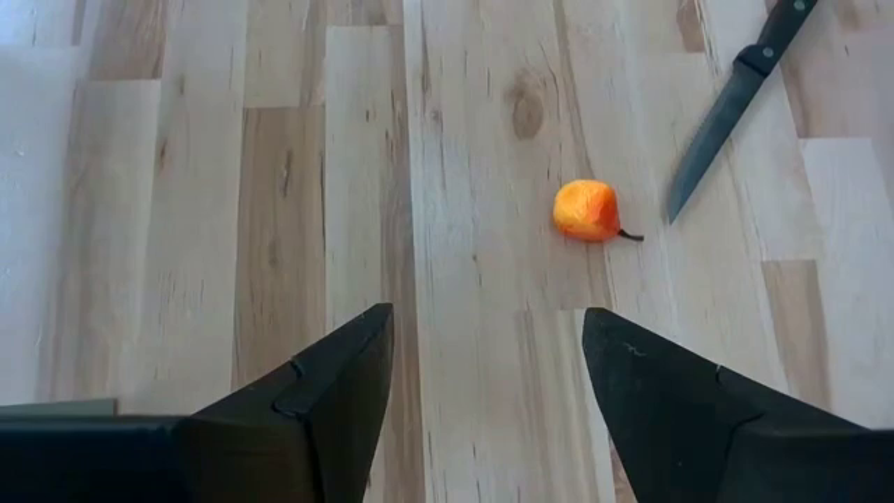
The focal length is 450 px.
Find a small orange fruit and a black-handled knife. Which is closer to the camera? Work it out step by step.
Small orange fruit: pixel (584, 210), depth ~ 21.4 cm
Black-handled knife: pixel (756, 62), depth ~ 25.6 cm
Depths: 21.4 < 25.6
Answer: small orange fruit
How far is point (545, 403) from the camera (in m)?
0.217
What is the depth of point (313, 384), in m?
0.068
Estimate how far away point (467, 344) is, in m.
0.221
